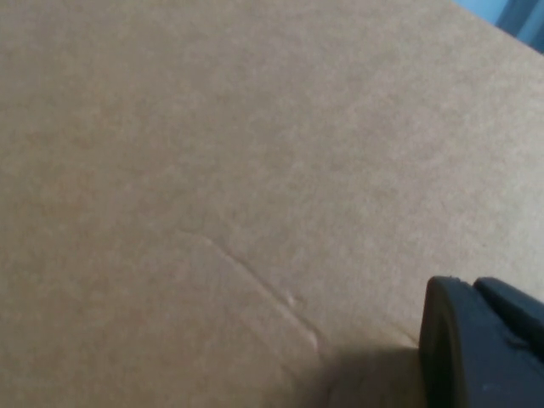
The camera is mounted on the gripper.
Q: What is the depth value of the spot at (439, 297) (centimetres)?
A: Roughly 10.6 cm.
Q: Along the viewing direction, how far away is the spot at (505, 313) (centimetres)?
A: Roughly 9.8 cm.
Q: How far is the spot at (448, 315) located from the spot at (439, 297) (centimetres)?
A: Roughly 0.9 cm.
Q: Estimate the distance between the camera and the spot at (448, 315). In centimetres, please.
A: Roughly 9.7 cm.
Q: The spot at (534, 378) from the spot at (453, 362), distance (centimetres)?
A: Roughly 1.2 cm.
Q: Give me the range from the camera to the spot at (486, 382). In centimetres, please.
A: Roughly 7.4 cm.
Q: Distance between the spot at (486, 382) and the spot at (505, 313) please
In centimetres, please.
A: Roughly 2.8 cm.
